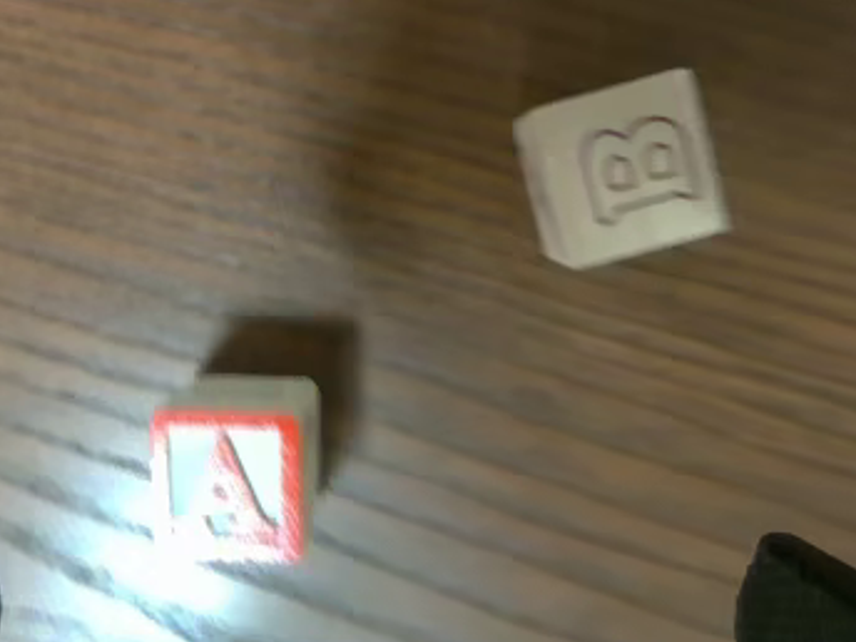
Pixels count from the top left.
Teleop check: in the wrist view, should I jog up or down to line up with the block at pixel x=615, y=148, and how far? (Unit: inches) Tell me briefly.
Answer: Approximately 1.2 in up.
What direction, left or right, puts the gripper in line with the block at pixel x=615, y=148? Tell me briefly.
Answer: For the block at pixel x=615, y=148, it's right.
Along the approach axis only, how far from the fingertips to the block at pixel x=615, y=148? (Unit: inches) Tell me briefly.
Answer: The block at pixel x=615, y=148 is 2.9 in ahead.
